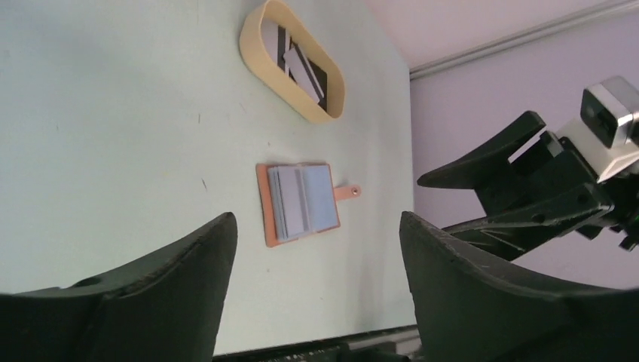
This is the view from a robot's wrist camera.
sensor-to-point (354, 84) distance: 651 millimeters
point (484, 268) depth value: 84 millimeters
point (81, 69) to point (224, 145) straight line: 146 millimeters
